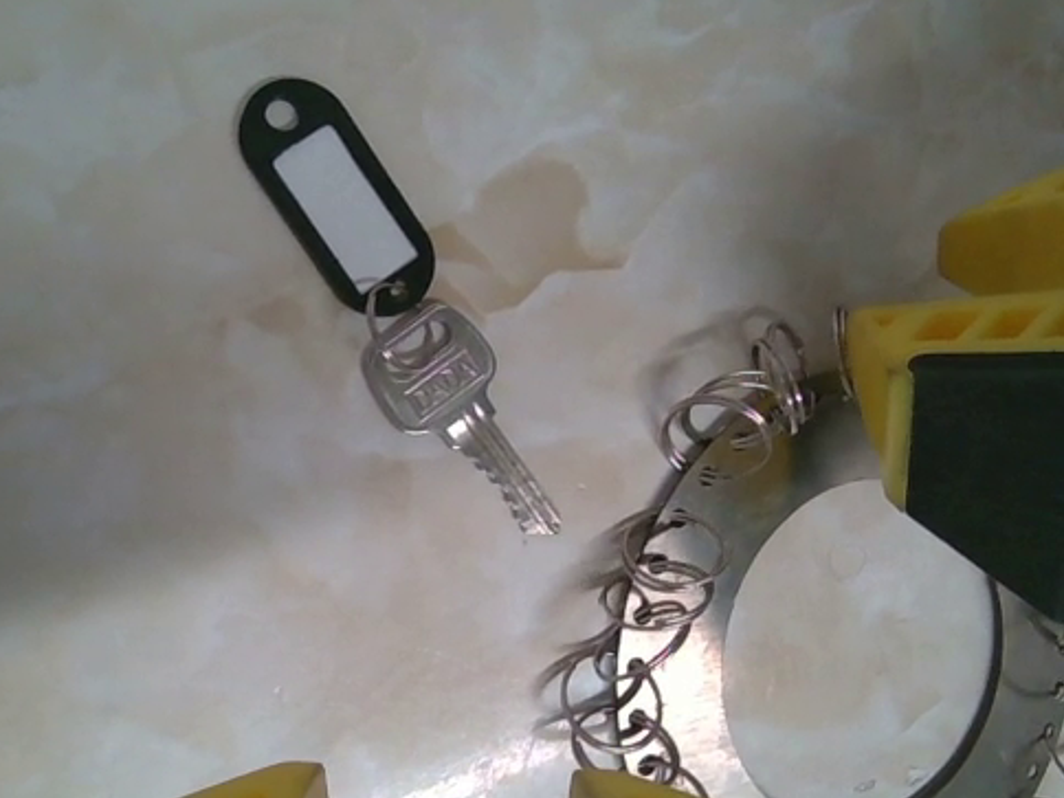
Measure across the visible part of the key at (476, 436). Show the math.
Real size ≈ 5.4 cm
Edge pixels: (398, 324), (545, 535)
Size in the image = √((545 − 398)² + (535 − 324)²) = 257 px
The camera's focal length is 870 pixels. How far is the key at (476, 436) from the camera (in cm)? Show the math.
Depth = focal length × real size / size in the image = 870 × 5.4 / 257 = 18.3 cm
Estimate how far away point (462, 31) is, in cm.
17.4
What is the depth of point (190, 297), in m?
0.16
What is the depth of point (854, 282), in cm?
20.6
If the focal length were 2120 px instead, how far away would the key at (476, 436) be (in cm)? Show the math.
Depth = focal length × real size / size in the image = 2120 × 5.4 / 257 = 44.5 cm
